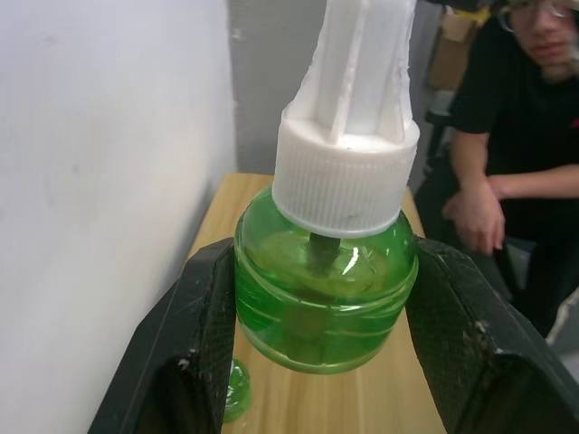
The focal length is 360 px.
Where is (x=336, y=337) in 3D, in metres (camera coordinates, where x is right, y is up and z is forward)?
(0.010, -0.025, 0.074)

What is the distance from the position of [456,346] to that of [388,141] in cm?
3.9

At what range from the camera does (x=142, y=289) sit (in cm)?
30.7

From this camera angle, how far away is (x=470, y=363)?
61 millimetres

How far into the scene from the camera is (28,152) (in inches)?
6.76

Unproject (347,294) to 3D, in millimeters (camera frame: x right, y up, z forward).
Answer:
(11, -15, 68)

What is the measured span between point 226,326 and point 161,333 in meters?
0.016

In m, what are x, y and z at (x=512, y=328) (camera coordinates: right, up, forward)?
(0.037, -0.019, 0.059)

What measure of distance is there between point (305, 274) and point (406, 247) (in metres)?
0.023

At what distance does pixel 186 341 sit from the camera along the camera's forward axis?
0.058 m

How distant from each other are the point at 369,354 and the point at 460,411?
2.3 cm

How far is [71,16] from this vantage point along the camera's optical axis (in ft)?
0.647

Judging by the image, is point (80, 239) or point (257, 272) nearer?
point (257, 272)

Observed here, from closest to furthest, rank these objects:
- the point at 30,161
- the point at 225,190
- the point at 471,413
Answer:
the point at 471,413 < the point at 30,161 < the point at 225,190

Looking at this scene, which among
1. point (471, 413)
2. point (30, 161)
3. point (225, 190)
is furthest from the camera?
point (225, 190)

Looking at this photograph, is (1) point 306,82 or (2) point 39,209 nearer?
(1) point 306,82

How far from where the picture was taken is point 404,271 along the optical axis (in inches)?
2.89

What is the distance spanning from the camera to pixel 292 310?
2.80 inches

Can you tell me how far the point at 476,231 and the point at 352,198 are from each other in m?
0.801

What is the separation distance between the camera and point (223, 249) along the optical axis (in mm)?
80

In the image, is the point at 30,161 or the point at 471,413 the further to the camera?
the point at 30,161

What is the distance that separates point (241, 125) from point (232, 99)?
54 millimetres

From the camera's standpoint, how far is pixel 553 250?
83.7cm
